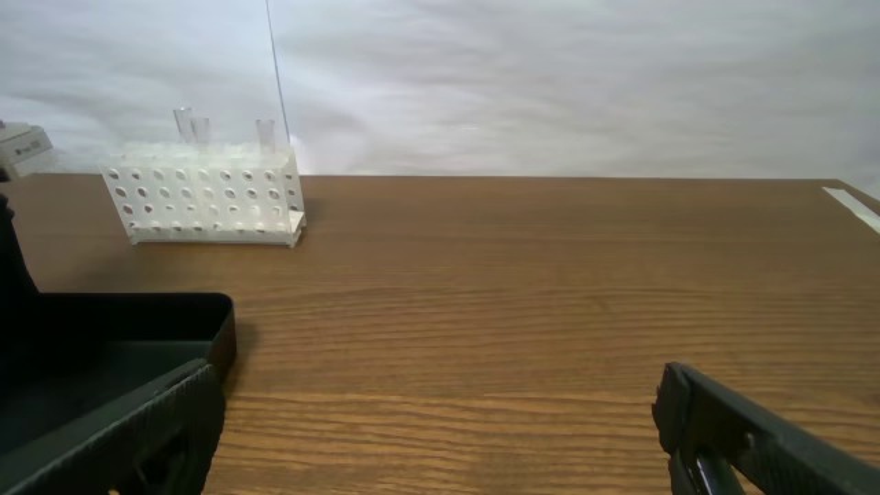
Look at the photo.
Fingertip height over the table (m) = 0.177
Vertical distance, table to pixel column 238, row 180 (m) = 0.073
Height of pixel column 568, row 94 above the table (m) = 0.114
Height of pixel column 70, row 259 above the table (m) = 0.000
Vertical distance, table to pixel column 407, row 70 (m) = 0.142
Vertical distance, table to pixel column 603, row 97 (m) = 0.110
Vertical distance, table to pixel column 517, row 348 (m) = 0.000
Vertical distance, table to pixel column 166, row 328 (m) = 0.016
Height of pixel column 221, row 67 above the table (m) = 0.145
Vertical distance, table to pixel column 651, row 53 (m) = 0.165
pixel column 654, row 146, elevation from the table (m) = 0.046
